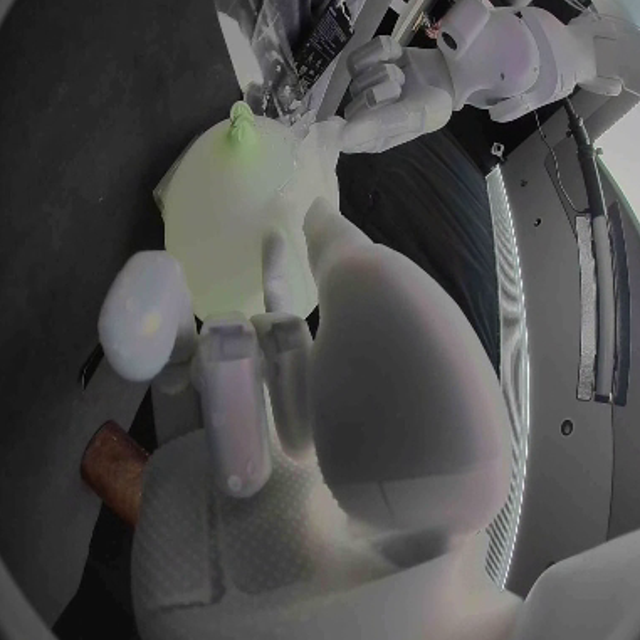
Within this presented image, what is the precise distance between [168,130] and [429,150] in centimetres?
174.1

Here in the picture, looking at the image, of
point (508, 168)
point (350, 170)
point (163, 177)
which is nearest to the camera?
point (163, 177)

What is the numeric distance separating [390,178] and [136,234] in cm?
122.4

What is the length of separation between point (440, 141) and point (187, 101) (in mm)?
2002

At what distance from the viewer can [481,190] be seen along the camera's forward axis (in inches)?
59.52

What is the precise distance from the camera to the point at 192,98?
12.4 cm

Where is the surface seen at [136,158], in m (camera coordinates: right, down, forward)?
(-0.131, -0.087, 0.111)

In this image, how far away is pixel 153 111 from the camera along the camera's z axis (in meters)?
0.10

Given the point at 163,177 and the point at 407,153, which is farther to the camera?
the point at 407,153

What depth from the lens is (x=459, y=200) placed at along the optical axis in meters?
1.32

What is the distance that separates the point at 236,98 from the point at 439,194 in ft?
4.74

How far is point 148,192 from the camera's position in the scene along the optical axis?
0.460 feet

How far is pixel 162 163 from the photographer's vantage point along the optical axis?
0.449 feet

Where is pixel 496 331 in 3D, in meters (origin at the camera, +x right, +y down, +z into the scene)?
(1.093, 0.085, 1.152)

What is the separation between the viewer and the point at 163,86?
0.09 meters

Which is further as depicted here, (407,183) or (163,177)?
(407,183)

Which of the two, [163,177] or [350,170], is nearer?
[163,177]

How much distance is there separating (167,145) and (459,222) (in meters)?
1.57

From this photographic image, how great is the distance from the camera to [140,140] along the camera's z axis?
0.10m

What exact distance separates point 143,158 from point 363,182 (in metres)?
1.07

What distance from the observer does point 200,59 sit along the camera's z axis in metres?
0.10

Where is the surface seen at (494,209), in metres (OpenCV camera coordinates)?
(1.482, -0.718, 1.465)

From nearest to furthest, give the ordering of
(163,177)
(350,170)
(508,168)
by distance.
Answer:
(163,177) < (350,170) < (508,168)
